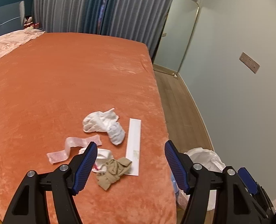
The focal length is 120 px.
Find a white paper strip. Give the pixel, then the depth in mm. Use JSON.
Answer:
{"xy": [134, 146], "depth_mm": 404}

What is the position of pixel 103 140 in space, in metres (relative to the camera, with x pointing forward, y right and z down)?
(0.391, -0.111, 0.094)

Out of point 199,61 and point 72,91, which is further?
point 199,61

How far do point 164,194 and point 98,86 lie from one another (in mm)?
526

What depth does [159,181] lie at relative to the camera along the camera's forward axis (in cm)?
34.2

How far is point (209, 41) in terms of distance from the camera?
1.249 meters

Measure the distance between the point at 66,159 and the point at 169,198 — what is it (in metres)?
0.337

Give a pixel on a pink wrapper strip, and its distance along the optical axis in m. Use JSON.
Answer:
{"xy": [69, 147], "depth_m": 0.305}

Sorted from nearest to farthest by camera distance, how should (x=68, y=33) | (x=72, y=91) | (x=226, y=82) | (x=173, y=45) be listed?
(x=72, y=91), (x=226, y=82), (x=68, y=33), (x=173, y=45)

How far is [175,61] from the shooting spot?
198.8 cm

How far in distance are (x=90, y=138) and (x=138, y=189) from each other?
220mm

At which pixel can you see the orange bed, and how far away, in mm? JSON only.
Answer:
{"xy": [49, 91], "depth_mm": 457}

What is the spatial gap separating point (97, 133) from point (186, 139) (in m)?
1.005

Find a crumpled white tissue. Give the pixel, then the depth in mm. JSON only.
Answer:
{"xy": [103, 122], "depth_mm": 421}

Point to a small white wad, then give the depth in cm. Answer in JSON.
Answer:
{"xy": [103, 154], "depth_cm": 30.8}

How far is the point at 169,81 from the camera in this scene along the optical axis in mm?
1884

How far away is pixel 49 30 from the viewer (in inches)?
53.66

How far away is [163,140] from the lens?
1.510 feet

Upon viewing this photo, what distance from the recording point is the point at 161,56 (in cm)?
192.7

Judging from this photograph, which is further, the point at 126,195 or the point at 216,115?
the point at 216,115

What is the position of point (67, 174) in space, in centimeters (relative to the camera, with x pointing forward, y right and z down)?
(6.9, -4.9, 4.4)

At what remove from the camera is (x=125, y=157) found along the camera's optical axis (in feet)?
1.115
